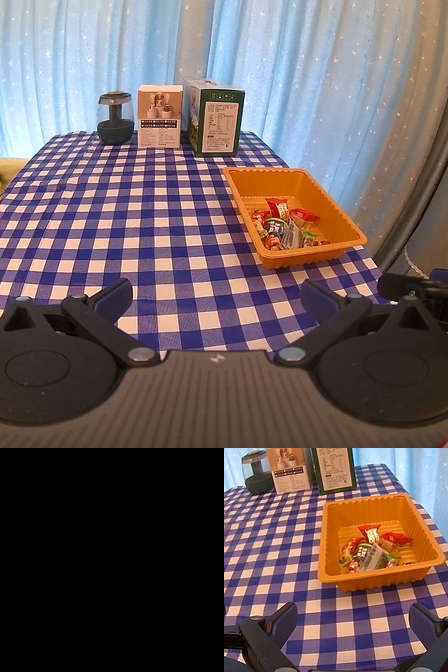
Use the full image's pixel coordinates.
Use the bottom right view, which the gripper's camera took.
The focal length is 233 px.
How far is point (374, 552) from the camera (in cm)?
45.6
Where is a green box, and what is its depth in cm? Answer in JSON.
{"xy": [334, 459], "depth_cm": 69.0}
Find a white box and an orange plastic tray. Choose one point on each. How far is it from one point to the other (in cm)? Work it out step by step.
White box: at (290, 467), depth ≈ 77.0 cm
Orange plastic tray: at (428, 535), depth ≈ 42.7 cm
Offset in the image plane ≈ 45.3 cm
Depth offset = 77.0 - 42.7 = 34.3 cm
Straight-line distance = √(offset in the image plane² + depth offset²) = √(45.3² + 34.3²) = 56.8 cm
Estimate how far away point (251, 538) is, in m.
0.609
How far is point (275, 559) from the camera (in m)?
0.529
